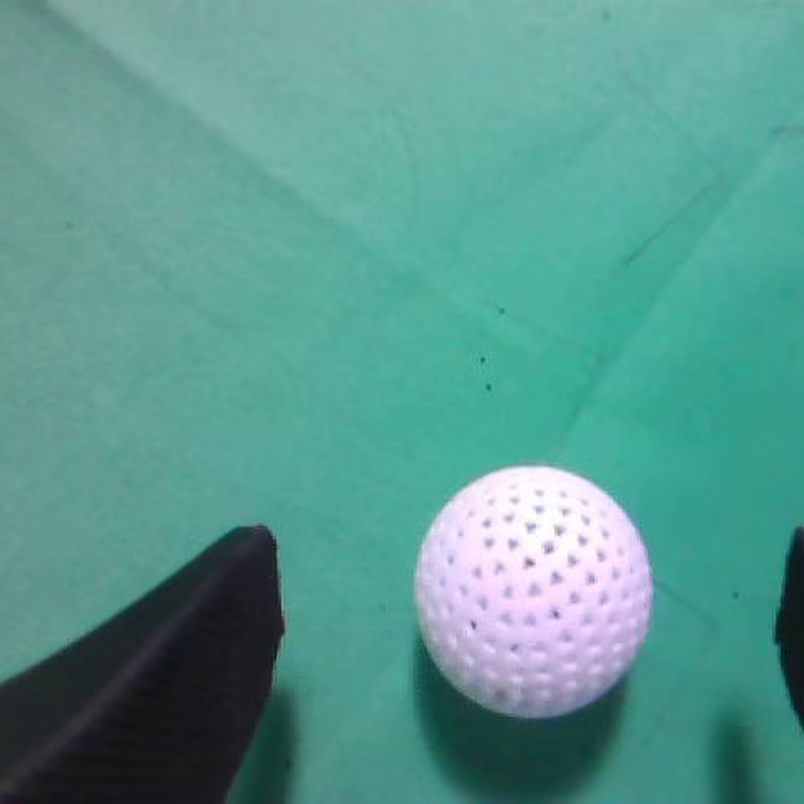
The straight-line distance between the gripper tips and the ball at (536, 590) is 0.3 centimetres.
